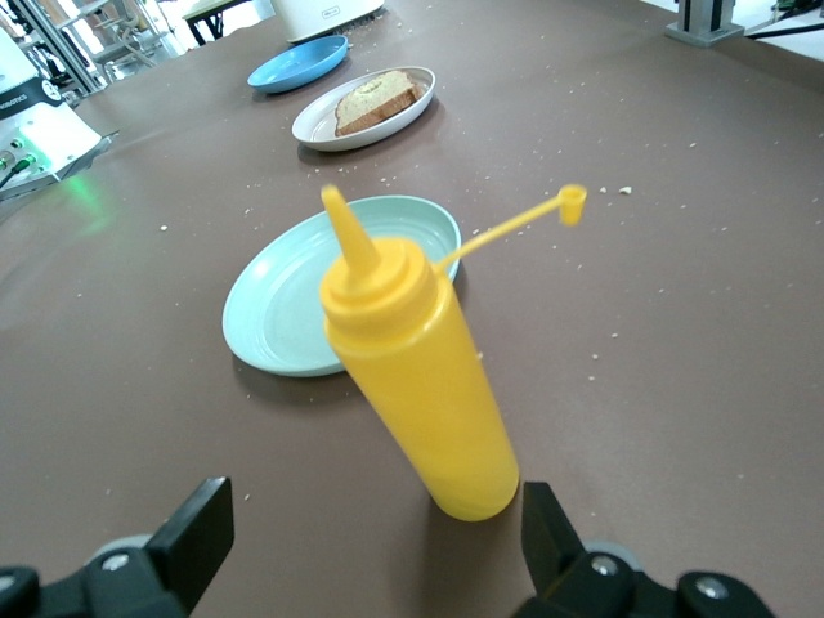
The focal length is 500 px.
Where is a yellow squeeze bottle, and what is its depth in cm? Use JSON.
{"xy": [395, 327], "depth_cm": 15.5}
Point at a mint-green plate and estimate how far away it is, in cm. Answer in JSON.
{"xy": [273, 312], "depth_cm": 41.5}
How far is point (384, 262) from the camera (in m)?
0.159
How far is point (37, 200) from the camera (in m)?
0.882
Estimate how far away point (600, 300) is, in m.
0.325
